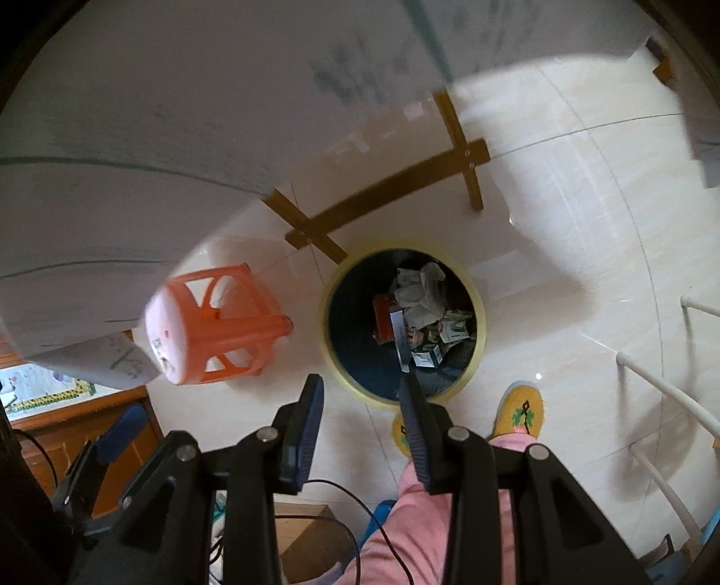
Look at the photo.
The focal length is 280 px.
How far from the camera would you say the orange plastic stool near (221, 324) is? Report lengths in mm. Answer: 566 mm
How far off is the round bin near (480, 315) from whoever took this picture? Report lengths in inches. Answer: 12.3 in
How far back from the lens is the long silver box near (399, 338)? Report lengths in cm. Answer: 48.3 cm
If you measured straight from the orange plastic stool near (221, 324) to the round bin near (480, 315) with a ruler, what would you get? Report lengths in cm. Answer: 52.6 cm
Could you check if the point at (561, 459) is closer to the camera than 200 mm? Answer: No
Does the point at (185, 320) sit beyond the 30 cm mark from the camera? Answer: Yes
